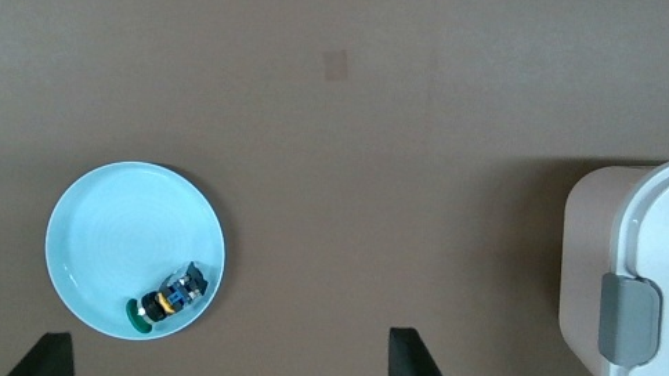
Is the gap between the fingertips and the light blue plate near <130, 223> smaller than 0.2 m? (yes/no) no
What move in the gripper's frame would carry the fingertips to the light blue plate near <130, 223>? left: 0.133 m, down: 0.060 m and forward: 0.387 m
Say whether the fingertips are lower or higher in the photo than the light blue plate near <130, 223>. lower
